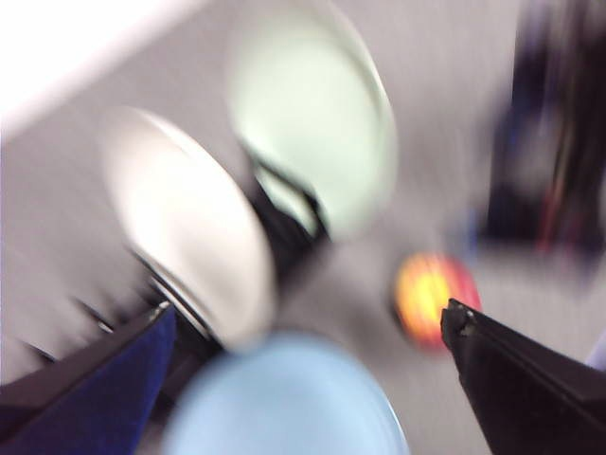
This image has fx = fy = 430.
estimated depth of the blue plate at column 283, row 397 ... 15.8 in
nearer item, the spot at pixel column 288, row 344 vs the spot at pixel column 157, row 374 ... The spot at pixel column 157, row 374
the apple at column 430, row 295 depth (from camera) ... 14.4 in
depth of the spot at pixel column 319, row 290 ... 17.9 in
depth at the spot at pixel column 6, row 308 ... 20.1 in
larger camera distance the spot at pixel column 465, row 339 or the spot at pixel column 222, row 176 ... The spot at pixel column 222, row 176
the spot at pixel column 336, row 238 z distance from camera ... 18.8 in
